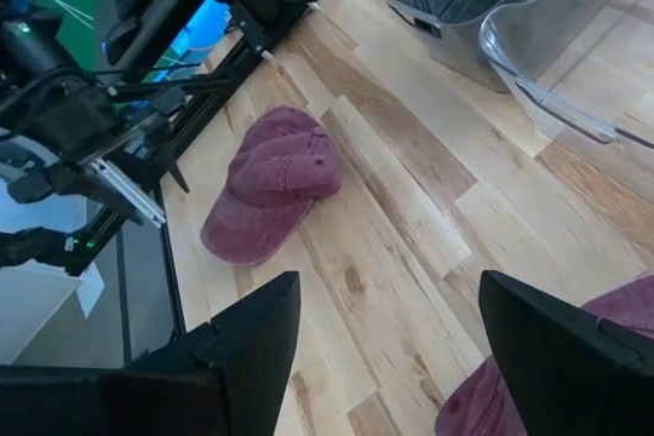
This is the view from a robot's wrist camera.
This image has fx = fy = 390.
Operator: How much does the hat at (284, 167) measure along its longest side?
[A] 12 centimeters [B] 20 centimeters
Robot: [B]
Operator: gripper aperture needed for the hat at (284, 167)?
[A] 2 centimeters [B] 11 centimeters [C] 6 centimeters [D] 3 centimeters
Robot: [B]
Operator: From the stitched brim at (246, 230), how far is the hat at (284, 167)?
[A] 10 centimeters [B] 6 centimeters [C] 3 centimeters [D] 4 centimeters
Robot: [A]
